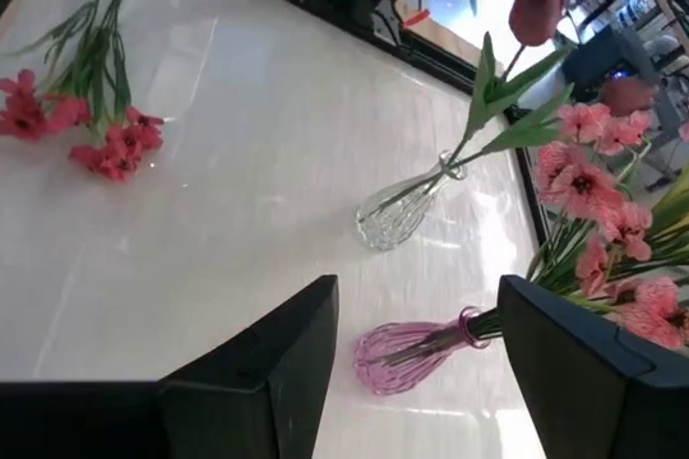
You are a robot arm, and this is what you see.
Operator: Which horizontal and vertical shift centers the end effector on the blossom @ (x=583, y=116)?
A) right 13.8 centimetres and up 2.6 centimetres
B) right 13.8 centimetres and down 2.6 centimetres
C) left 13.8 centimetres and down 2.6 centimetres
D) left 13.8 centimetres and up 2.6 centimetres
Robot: A
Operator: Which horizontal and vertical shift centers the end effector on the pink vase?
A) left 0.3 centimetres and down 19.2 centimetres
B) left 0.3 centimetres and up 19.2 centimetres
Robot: A
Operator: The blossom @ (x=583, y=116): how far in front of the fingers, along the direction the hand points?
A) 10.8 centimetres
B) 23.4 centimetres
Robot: B
